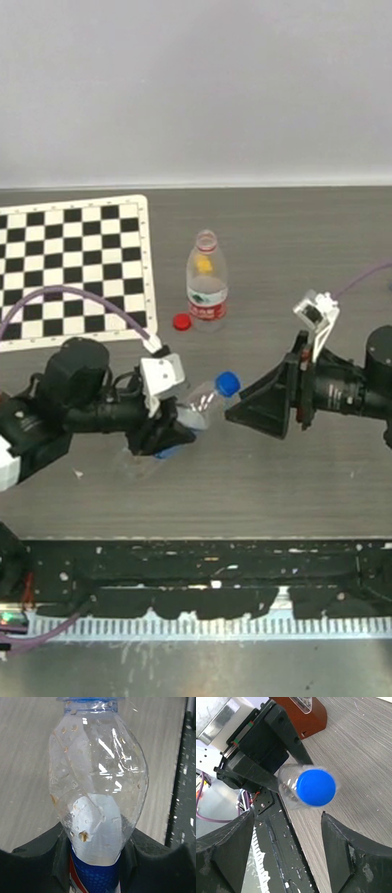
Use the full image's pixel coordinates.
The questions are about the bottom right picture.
The blue cap at [316, 787] lies to the gripper's right.
